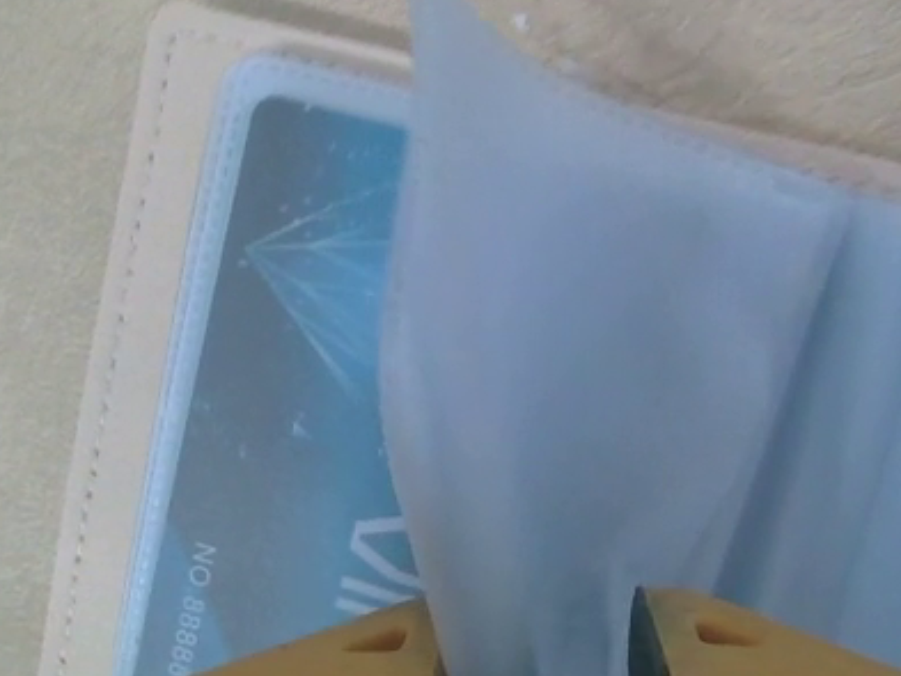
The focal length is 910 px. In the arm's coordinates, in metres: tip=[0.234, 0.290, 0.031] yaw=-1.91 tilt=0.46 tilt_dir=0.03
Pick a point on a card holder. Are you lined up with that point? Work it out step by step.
Card holder: pixel (140, 289)
Spot straight below the gripper: (566, 607)
Offset right in the image ~ -0.057 m
Offset up in the image ~ 0.036 m
Image right, in the arm's axes = (cos(yaw), sin(yaw)) = (cos(-1.91), sin(-1.91)) = (-0.333, -0.943)
Image up, in the arm's axes = (-sin(yaw), cos(yaw)) = (0.943, -0.333)
Move = offset right * image right + offset up * image up = -0.057 * (-0.333, -0.943) + 0.036 * (0.943, -0.333) = (0.053, 0.042) m
Target = tip + move = (0.234, 0.290) + (0.053, 0.042) = (0.287, 0.332) m
Distance to move = sqrt(0.053**2 + 0.042**2) = 0.068 m
Lined up (within 0.02 m)? 0.068 >= 0.02, so no
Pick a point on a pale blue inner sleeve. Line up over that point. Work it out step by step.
Pale blue inner sleeve: pixel (576, 363)
Spot straight below the gripper: (566, 607)
Offset right in the image ~ 0.000 m
Offset up in the image ~ 0.028 m
Image right, in the arm's axes = (cos(yaw), sin(yaw)) = (cos(-1.91), sin(-1.91)) = (-0.333, -0.943)
Image up, in the arm's axes = (-sin(yaw), cos(yaw)) = (0.943, -0.333)
Move = offset right * image right + offset up * image up = 0.000 * (-0.333, -0.943) + 0.028 * (0.943, -0.333) = (0.026, -0.009) m
Target = tip + move = (0.234, 0.290) + (0.026, -0.009) = (0.260, 0.281) m
Distance to move = sqrt(0.026**2 + (-0.009)**2) = 0.028 m
Lined up to begin with (within 0.02 m)? 0.028 >= 0.02, so no
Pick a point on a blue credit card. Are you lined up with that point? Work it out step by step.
Blue credit card: pixel (292, 383)
Spot straight below the gripper: (566, 607)
Offset right in the image ~ -0.036 m
Offset up in the image ~ 0.024 m
Image right, in the arm's axes = (cos(yaw), sin(yaw)) = (cos(-1.91), sin(-1.91)) = (-0.333, -0.943)
Image up, in the arm's axes = (-sin(yaw), cos(yaw)) = (0.943, -0.333)
Move = offset right * image right + offset up * image up = -0.036 * (-0.333, -0.943) + 0.024 * (0.943, -0.333) = (0.035, 0.026) m
Target = tip + move = (0.234, 0.290) + (0.035, 0.026) = (0.269, 0.316) m
Distance to move = sqrt(0.035**2 + 0.026**2) = 0.044 m
Lined up (within 0.02 m)? 0.044 >= 0.02, so no
